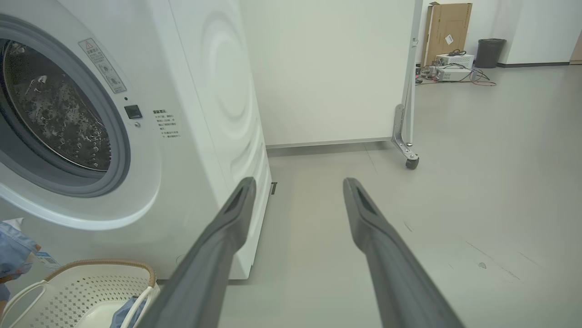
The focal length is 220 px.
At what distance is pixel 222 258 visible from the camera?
0.07 m

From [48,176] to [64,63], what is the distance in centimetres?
28.6

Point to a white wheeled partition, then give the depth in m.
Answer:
(408, 82), 0.985 m

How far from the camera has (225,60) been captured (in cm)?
50.8

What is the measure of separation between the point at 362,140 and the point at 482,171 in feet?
1.72

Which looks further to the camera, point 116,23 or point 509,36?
point 509,36

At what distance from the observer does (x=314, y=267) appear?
25.33 inches

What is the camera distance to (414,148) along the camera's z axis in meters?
1.16

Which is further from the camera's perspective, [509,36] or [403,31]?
[509,36]

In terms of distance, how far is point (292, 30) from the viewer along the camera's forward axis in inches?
35.51

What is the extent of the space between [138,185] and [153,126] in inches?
6.16

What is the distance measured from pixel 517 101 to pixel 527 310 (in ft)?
6.13

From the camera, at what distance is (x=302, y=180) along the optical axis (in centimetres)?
104.2

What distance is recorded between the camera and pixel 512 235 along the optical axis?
0.63 m

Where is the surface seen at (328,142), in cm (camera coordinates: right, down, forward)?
(20.9, -20.8, 117.5)

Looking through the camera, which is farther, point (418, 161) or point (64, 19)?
point (418, 161)

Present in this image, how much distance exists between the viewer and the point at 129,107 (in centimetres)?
35.2

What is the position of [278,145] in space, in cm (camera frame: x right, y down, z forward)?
(-5.3, -19.7, 119.7)
